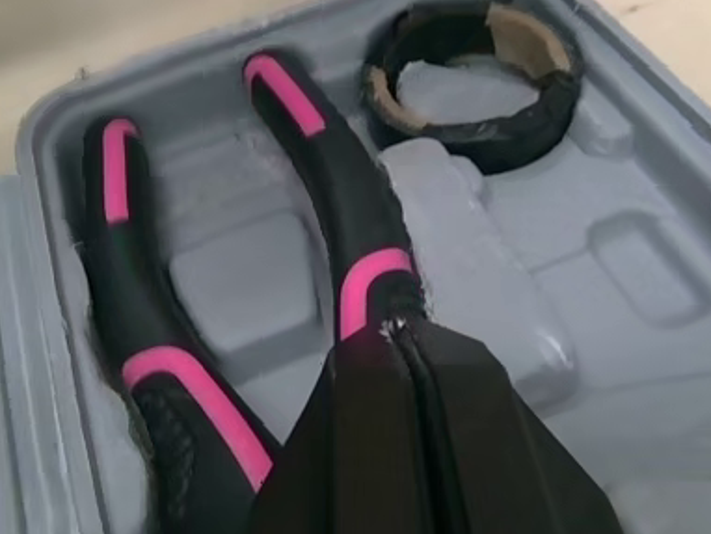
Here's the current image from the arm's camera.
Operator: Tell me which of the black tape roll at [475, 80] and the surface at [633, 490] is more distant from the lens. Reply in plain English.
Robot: Looks like the black tape roll at [475, 80].
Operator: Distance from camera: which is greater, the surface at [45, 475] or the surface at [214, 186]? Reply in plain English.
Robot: The surface at [214, 186] is farther.
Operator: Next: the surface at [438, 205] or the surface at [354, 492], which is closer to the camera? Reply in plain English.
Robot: The surface at [354, 492], it seems.
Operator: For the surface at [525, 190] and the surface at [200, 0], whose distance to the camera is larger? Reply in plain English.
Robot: That's the surface at [200, 0].
